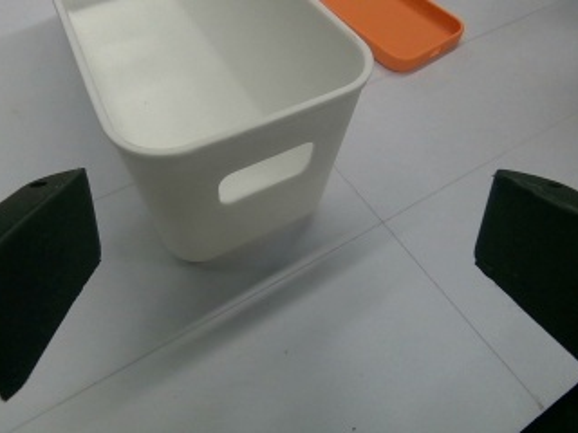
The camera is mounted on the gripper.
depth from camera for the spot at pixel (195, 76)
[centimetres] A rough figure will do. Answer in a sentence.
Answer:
The estimated depth of the spot at pixel (195, 76) from the camera is 26 centimetres.
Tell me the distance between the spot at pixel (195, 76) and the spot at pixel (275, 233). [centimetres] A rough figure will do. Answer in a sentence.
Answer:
The estimated distance from the spot at pixel (275, 233) to the spot at pixel (195, 76) is 13 centimetres.
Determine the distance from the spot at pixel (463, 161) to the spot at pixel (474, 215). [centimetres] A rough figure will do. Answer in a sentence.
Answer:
In the real scene, the spot at pixel (463, 161) and the spot at pixel (474, 215) are separated by 4 centimetres, point to point.
